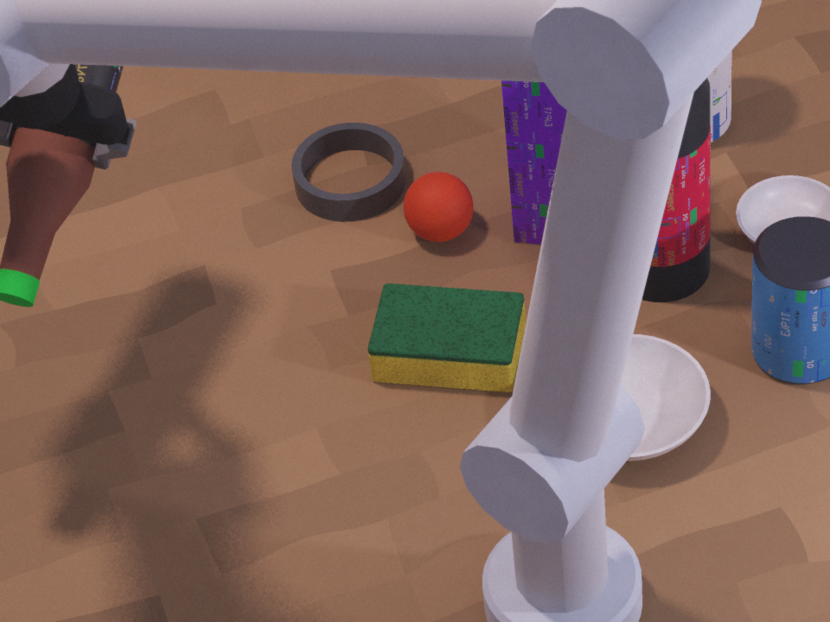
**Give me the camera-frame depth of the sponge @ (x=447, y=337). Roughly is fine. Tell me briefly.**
The sponge @ (x=447, y=337) appears at a camera distance of 1.9 m.

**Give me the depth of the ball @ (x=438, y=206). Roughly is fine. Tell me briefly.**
The ball @ (x=438, y=206) appears at a camera distance of 2.0 m.

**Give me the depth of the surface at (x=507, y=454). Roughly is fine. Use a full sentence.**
The surface at (x=507, y=454) appears at a camera distance of 1.6 m.

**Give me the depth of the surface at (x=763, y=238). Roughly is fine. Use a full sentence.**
The surface at (x=763, y=238) appears at a camera distance of 1.8 m.

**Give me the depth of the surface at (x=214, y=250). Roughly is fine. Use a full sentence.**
The surface at (x=214, y=250) appears at a camera distance of 2.0 m.

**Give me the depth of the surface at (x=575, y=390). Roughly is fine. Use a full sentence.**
The surface at (x=575, y=390) appears at a camera distance of 1.5 m.

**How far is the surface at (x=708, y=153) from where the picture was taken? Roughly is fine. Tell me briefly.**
The scene depth at the surface at (x=708, y=153) is 1.9 m.

